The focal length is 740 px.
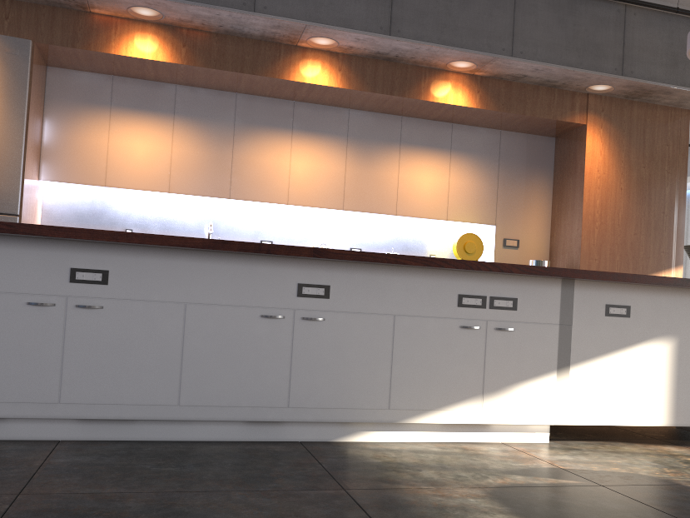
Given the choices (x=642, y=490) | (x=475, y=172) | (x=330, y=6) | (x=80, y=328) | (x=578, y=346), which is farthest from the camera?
(x=475, y=172)

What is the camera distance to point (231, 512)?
236 centimetres

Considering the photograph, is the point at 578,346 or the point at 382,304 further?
the point at 578,346

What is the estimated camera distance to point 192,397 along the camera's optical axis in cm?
351

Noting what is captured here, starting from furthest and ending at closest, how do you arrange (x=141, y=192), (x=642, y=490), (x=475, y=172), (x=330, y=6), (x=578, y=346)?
(x=475, y=172) → (x=141, y=192) → (x=330, y=6) → (x=578, y=346) → (x=642, y=490)

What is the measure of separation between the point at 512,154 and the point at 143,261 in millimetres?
4319

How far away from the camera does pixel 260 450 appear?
11.1 feet

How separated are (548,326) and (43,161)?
163 inches

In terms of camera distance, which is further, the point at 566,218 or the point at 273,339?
the point at 566,218

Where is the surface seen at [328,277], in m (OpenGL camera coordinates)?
(-0.08, -0.09, -3.69)

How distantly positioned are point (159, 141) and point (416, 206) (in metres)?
2.25

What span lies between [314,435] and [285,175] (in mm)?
3141

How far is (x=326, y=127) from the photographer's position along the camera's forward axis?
6.48 m

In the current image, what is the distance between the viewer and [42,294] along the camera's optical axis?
339 centimetres

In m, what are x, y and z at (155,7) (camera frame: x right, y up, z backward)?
(-1.33, 1.76, -5.36)

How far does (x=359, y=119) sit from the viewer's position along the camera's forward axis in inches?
258

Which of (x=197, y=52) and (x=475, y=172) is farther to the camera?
(x=475, y=172)

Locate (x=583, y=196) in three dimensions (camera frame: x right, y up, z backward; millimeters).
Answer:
(2101, 557, -6415)

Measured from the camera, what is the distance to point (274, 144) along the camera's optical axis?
20.9 ft

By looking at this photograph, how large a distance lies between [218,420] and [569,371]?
6.24 feet

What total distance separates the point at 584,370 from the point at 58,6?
4403 millimetres

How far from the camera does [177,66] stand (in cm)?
575

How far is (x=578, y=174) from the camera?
653 centimetres
